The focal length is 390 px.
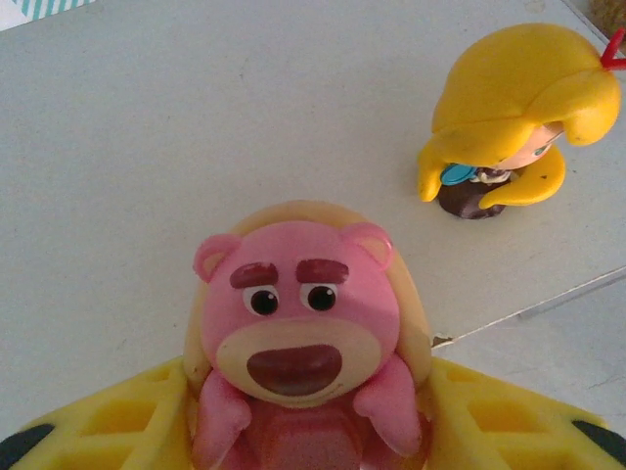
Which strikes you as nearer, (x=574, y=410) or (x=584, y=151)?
(x=574, y=410)

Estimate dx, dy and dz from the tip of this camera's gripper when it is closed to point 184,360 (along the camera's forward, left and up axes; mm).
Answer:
(-12, 27, 9)

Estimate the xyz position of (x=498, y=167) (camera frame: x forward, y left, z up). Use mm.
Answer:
(99, -49, 18)

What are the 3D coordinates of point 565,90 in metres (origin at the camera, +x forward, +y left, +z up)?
(0.076, -0.052, 0.029)

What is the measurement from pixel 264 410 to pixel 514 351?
245 mm

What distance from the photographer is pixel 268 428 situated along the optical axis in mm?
67

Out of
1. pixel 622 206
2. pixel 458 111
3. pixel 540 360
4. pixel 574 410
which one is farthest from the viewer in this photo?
pixel 540 360

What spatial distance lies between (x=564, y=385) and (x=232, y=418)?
26.6 cm

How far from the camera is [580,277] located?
113 mm

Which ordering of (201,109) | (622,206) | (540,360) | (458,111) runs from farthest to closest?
1. (540,360)
2. (201,109)
3. (622,206)
4. (458,111)

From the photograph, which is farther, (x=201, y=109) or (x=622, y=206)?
(x=201, y=109)

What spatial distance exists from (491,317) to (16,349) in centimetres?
14.5

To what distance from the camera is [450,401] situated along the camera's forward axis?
68 millimetres

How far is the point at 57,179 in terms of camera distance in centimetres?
14.0

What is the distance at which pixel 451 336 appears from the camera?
110mm

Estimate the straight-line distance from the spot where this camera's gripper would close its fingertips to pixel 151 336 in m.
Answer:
0.054

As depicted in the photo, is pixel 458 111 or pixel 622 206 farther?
pixel 622 206

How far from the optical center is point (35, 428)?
6.2 centimetres

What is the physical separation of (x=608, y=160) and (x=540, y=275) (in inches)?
1.94

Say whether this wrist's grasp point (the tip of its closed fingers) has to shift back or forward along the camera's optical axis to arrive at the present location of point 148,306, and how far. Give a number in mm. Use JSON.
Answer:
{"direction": "forward", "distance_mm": 27}

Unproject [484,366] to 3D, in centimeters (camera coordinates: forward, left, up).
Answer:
(25.5, -11.9, -8.7)

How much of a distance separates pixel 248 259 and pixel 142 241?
0.247 feet

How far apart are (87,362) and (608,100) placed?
148 millimetres

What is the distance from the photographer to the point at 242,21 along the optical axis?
6.45 inches

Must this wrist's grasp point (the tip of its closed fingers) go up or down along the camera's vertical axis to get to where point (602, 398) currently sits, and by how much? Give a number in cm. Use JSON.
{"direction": "down", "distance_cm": 6.8}

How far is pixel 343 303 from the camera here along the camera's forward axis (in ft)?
0.209

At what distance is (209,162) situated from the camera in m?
0.138
